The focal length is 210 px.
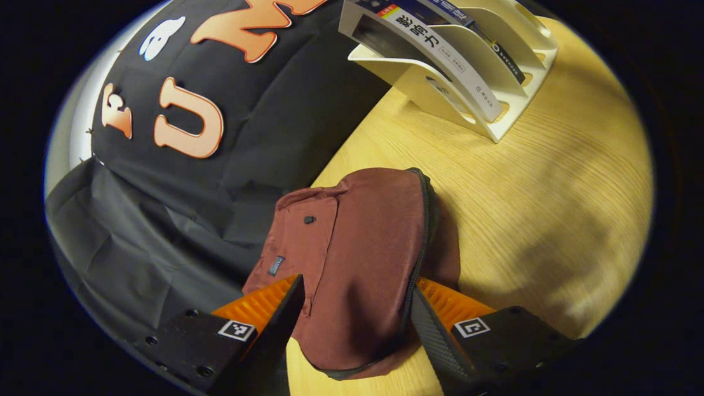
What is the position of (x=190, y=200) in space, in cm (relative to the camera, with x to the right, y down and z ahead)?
(-60.4, 1.4, 58.0)

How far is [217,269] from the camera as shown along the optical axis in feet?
1.794

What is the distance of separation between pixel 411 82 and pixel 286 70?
38.5 cm

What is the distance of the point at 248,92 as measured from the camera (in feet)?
1.369

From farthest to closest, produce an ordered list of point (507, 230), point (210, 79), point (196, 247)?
point (196, 247)
point (210, 79)
point (507, 230)

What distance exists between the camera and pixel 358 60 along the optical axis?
0.775ft

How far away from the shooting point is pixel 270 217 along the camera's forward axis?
2.317 ft

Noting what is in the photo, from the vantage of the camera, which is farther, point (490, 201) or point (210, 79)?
point (210, 79)

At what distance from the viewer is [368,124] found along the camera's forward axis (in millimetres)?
542

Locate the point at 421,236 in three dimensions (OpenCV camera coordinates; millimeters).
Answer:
(51, 32, 139)

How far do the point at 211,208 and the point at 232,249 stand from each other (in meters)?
0.191

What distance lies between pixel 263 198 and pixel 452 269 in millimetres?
683

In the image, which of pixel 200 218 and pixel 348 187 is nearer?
pixel 348 187

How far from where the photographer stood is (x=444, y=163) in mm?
250

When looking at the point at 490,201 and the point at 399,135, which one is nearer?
the point at 490,201

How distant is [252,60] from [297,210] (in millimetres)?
455

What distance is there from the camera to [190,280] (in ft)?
1.519

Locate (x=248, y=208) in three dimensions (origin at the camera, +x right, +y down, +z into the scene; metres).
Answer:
(-0.388, 0.045, 0.682)

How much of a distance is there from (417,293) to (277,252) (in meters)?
0.304

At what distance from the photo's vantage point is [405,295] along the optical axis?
122 millimetres

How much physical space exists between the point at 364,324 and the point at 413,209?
112mm

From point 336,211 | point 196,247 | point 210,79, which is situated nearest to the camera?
point 336,211

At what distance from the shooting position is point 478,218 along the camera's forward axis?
0.176 meters
